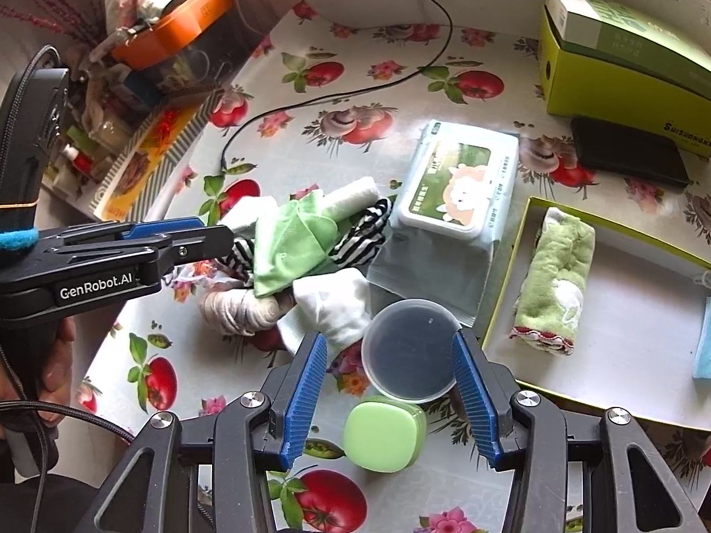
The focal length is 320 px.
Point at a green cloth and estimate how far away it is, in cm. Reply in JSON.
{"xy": [293, 238], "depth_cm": 26.8}
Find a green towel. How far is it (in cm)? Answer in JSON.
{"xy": [549, 304], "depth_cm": 21.4}
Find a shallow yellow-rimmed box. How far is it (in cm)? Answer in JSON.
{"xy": [639, 327], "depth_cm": 21.6}
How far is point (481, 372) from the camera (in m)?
0.091
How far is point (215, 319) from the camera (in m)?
0.270
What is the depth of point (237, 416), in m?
0.065
